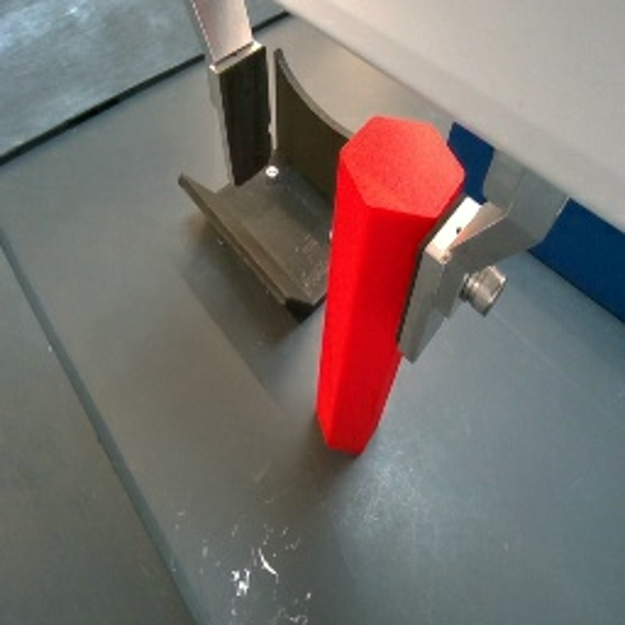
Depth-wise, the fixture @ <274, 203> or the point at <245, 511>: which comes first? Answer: The point at <245, 511> is in front.
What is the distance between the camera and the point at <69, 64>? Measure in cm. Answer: It's about 36.0 centimetres away.
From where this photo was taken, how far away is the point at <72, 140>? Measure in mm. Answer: The point at <72, 140> sits about 357 millimetres away.
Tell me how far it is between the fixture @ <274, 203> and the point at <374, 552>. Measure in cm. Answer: About 20.9 centimetres.
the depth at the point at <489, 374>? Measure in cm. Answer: 26.1 centimetres from the camera.
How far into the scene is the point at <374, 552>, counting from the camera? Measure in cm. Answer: About 21.0 centimetres.
